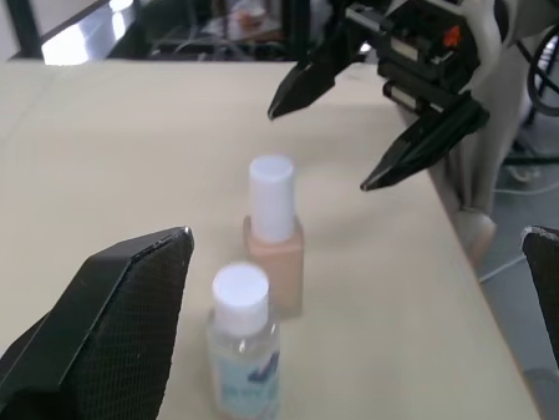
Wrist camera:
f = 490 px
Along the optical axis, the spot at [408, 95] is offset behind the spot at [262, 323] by 8.0 centimetres.
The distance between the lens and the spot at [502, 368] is 28.3 centimetres.
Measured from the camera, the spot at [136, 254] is 7.8 centimetres away.
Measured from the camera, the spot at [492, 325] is 30.7 centimetres away.
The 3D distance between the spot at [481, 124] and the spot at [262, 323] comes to 16.2 centimetres.
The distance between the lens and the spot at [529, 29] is 27.4 centimetres.
